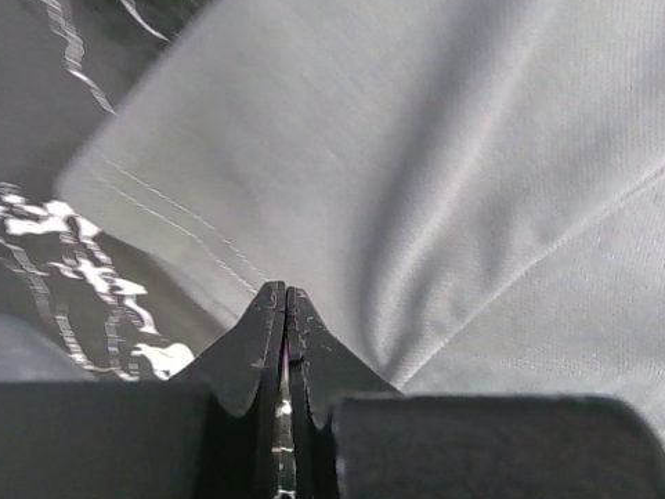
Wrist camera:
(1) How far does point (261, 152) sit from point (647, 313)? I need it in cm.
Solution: Estimated: 15.0 centimetres.
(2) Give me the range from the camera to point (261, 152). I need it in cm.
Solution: Close to 16.8 centimetres.
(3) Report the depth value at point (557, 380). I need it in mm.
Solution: 218 millimetres from the camera.
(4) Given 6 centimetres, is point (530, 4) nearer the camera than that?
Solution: No.
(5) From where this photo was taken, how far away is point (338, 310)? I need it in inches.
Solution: 7.8 inches or so.
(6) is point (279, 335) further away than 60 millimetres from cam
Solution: Yes.
